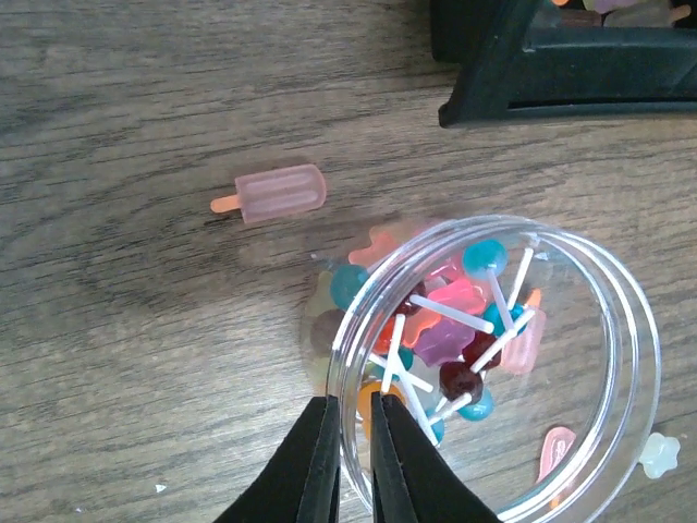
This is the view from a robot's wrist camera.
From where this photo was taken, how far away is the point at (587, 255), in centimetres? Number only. 14.9
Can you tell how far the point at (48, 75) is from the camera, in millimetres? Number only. 116
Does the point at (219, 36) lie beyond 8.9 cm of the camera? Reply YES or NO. YES.
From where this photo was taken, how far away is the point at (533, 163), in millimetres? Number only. 161
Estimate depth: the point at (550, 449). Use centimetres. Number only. 18.3
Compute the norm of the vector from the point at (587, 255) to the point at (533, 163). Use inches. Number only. 1.6
